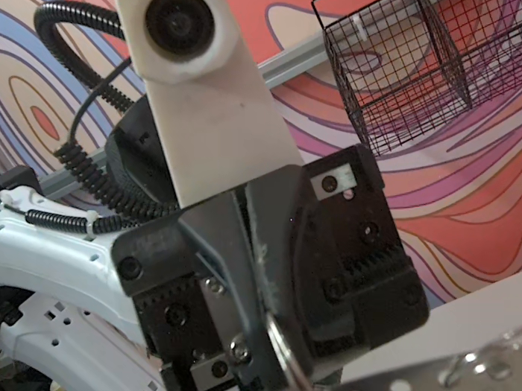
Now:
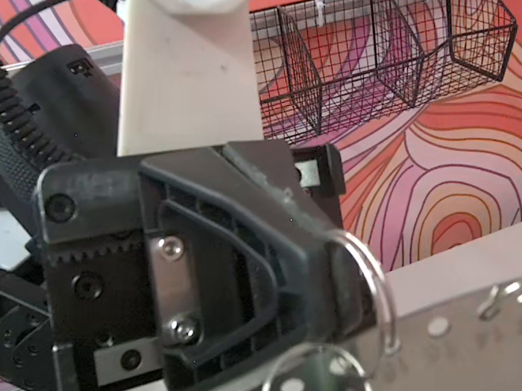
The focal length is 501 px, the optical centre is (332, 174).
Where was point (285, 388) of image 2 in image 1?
moved
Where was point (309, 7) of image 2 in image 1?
out of view
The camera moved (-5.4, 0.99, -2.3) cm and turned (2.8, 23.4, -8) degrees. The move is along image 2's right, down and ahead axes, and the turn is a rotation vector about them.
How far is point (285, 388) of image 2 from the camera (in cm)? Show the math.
In image 1: it moved, so can't triangulate
Depth ≈ 8.7 cm
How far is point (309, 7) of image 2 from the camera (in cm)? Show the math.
In image 1: out of view, so can't triangulate
Depth ≈ 62.8 cm
